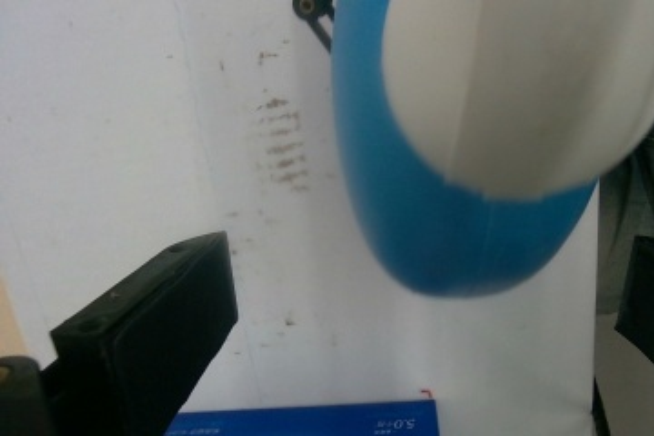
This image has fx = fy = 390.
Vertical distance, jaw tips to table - 19.5cm
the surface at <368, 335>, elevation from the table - 0.0cm
